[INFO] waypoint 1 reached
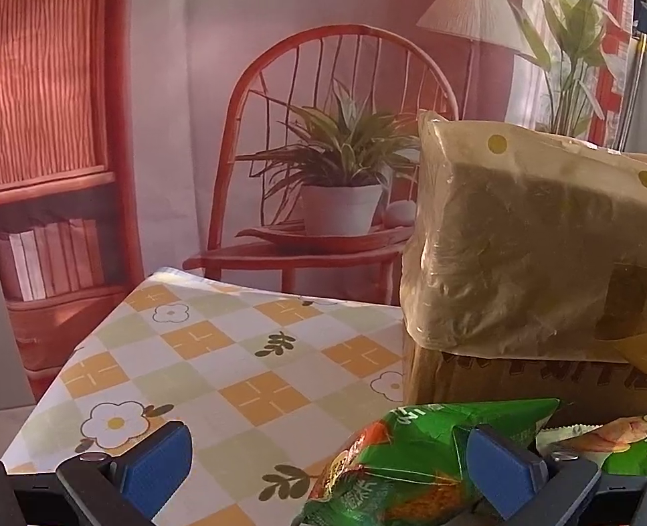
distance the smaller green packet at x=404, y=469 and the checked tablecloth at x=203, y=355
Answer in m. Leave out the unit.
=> 0.289
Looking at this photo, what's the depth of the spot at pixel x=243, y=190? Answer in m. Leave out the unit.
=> 0.723
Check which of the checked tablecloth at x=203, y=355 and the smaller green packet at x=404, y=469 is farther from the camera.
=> checked tablecloth
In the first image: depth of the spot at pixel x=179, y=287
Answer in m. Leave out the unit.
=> 0.579
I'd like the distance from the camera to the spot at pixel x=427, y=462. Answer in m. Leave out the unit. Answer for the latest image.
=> 0.208
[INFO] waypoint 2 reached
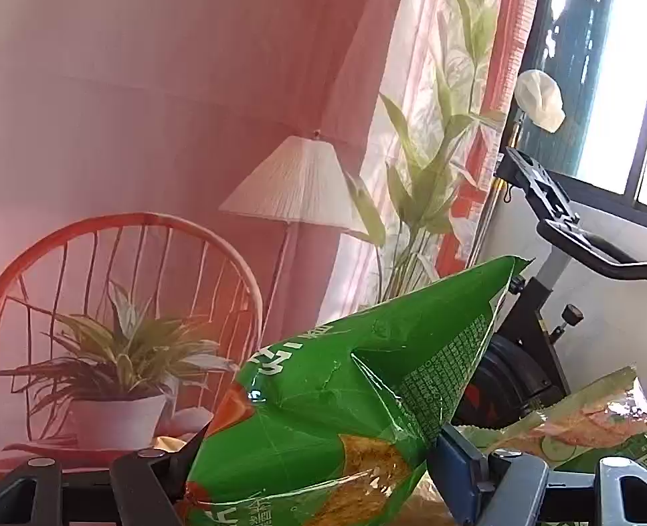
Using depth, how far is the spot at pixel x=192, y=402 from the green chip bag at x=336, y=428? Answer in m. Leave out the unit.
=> 0.638
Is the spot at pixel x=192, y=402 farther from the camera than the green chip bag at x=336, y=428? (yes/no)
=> yes
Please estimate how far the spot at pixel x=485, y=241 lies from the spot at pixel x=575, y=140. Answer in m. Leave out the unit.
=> 0.490
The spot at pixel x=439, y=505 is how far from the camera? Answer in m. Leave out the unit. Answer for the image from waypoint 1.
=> 0.211
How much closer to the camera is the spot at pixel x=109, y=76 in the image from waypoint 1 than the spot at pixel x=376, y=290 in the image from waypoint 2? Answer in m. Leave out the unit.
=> 0.337
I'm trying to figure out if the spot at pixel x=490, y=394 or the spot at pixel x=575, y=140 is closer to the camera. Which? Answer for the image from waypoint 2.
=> spot at pixel x=490, y=394
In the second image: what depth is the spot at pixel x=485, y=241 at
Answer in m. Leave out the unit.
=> 1.618
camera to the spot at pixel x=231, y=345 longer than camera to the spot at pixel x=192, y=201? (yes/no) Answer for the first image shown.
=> no
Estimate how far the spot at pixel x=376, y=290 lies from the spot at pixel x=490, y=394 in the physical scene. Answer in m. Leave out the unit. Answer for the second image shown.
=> 0.564
